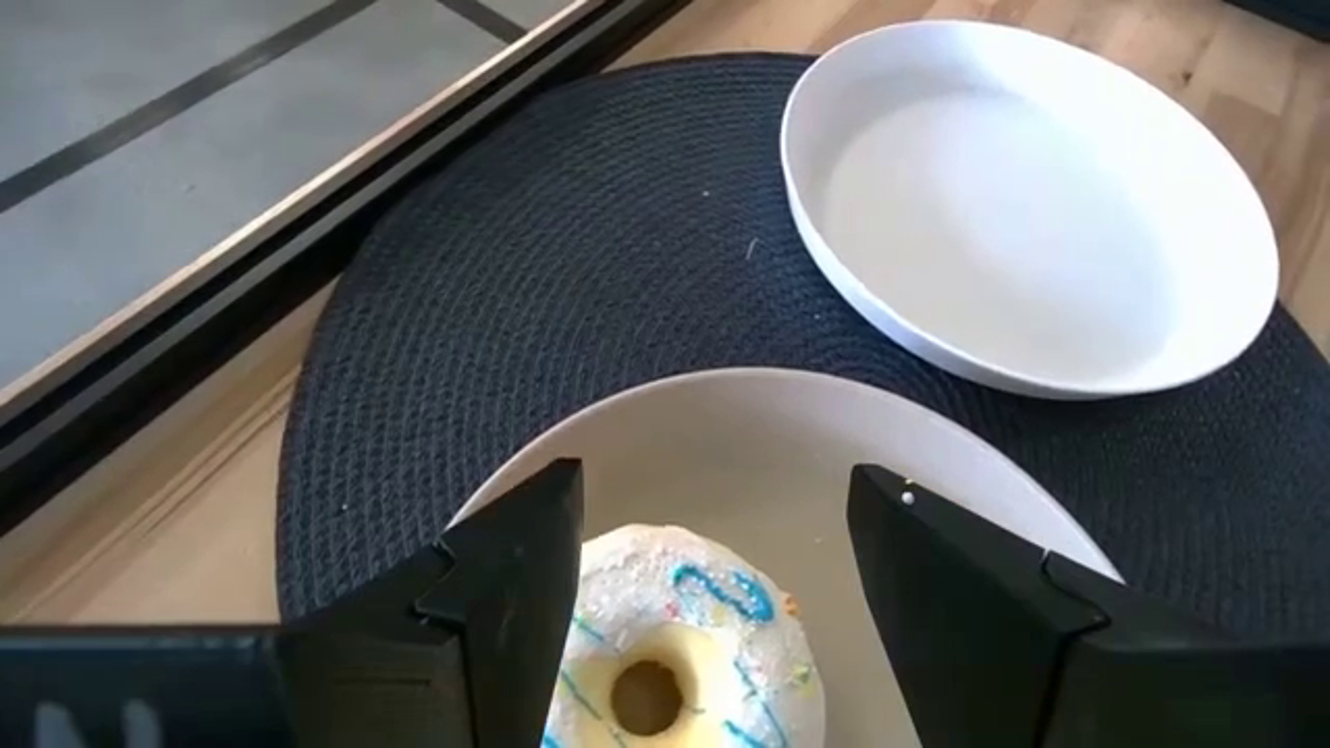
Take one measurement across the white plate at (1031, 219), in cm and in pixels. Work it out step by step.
Physical size ≈ 18.8 cm
Edges: (782, 133), (1273, 296)
Size in pixels = √((1273 − 782)² + (296 − 133)²) = 517 px
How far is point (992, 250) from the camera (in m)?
0.27
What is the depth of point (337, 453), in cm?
20.8
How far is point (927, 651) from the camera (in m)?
0.08
